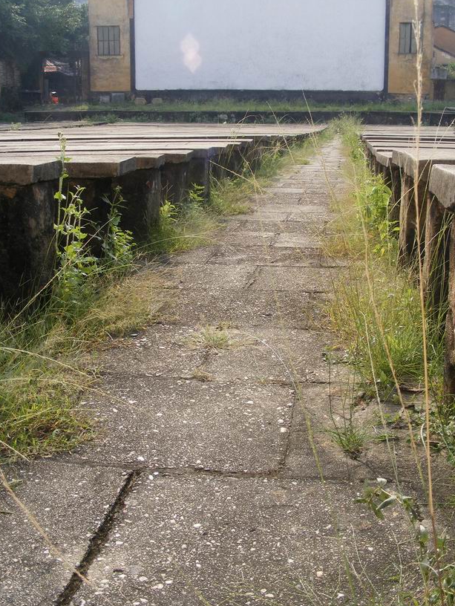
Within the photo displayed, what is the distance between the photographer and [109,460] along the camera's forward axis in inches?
63.1

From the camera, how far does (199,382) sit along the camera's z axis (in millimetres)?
2041

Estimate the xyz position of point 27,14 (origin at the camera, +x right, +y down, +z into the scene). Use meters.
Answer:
(-6.40, -9.24, 24.22)

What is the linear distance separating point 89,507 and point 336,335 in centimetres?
118

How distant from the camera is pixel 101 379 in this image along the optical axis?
2.03 meters

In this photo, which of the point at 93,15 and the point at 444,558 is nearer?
the point at 444,558

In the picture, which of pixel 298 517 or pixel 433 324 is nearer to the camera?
pixel 298 517

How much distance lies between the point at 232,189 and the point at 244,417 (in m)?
3.93

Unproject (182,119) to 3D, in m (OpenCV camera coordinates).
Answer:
(-1.23, -4.99, 20.52)

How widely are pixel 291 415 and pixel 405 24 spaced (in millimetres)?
25061

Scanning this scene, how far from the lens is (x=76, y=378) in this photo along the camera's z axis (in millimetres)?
1964

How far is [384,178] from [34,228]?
2.63 meters

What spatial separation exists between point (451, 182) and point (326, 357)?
2.78 ft

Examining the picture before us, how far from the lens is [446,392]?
1660mm

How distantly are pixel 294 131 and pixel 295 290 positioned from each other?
865cm

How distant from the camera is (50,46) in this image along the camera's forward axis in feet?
82.4

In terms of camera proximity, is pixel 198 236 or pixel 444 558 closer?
pixel 444 558

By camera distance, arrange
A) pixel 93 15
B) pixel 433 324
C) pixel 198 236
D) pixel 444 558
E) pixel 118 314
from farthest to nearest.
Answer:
pixel 93 15
pixel 198 236
pixel 118 314
pixel 433 324
pixel 444 558

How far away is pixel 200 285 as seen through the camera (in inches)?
120

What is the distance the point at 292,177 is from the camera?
7619mm

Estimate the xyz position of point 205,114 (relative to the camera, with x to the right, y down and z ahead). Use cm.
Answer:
(-58, -508, 2039)

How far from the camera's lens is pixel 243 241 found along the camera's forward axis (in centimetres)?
404

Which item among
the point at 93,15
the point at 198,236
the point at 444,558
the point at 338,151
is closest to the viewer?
the point at 444,558
